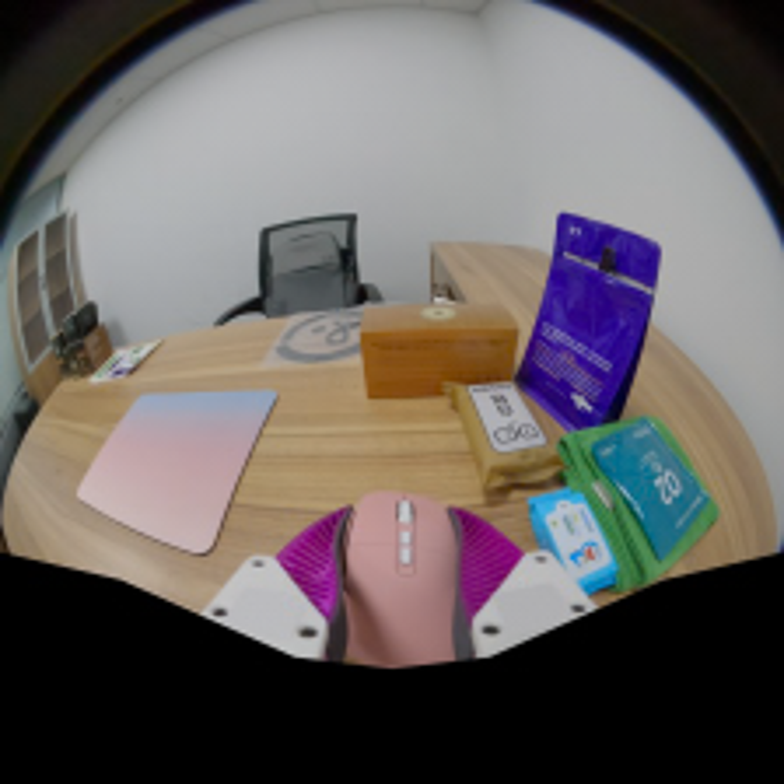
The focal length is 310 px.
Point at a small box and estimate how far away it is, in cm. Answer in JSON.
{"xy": [407, 348], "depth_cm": 28.4}
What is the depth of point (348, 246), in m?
1.085
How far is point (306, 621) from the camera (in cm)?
6.3
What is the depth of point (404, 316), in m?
0.295
